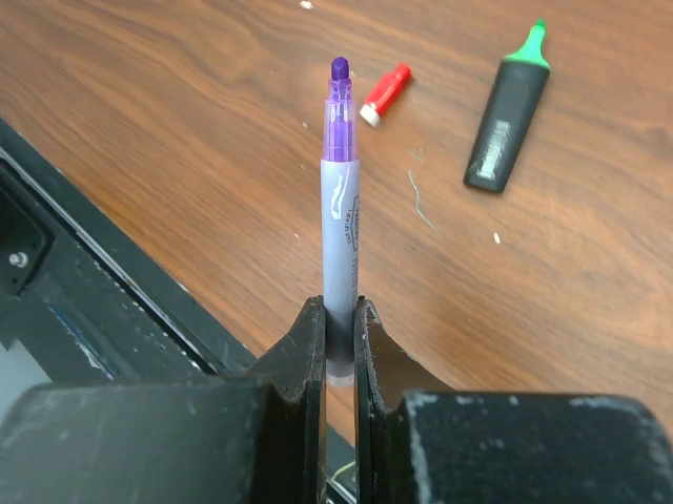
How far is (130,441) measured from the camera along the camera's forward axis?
0.103ft

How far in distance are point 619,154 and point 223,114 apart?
0.266m

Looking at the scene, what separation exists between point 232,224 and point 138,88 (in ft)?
0.511

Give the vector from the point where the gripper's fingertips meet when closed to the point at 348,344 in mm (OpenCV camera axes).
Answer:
(3, 9, -19)

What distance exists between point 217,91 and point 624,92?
0.273m

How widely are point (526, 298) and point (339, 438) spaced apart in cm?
15.0

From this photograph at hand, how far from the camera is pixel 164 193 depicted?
0.333 meters

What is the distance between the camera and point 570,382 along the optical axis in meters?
0.227

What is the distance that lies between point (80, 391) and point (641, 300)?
257mm

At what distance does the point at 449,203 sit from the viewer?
0.836 ft

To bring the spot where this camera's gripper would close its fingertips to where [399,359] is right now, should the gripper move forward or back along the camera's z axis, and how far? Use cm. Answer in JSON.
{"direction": "back", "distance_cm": 5.9}

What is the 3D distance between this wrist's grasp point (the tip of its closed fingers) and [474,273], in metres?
0.126

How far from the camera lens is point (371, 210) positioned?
10.69 inches

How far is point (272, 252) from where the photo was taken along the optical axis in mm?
296

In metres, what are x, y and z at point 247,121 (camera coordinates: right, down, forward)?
(-0.073, -0.103, 0.308)

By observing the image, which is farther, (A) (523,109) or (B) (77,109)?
(B) (77,109)

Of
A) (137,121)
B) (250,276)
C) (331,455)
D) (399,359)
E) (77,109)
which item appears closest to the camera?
(399,359)

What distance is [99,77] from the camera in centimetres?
36.5

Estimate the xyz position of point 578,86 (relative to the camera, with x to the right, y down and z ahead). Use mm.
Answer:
(133, -98, 233)

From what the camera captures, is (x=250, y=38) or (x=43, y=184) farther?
(x=43, y=184)

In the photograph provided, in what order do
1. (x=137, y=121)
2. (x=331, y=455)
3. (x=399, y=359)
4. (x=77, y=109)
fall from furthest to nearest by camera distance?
(x=77, y=109) → (x=137, y=121) → (x=331, y=455) → (x=399, y=359)

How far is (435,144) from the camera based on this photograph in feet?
0.850

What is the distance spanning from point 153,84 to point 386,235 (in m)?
0.241

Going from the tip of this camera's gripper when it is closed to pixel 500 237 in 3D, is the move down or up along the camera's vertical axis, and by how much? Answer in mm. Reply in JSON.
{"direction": "up", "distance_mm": 30}

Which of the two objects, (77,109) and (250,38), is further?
(77,109)

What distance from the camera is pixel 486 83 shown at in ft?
0.821

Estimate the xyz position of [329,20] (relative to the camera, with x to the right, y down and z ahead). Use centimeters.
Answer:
(-1.1, -16.8, 28.9)
